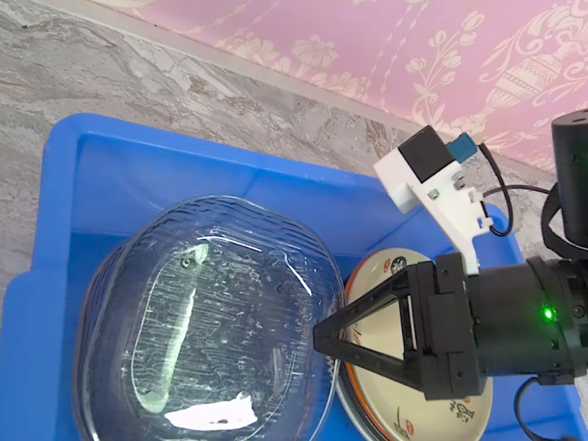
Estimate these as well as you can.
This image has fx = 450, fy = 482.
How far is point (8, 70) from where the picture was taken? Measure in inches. 12.6
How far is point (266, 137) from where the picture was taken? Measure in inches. 16.6
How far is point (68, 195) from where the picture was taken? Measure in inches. 8.0
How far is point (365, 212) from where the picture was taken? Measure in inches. 13.3
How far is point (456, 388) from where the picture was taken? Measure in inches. 8.2
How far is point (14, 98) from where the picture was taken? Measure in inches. 12.4
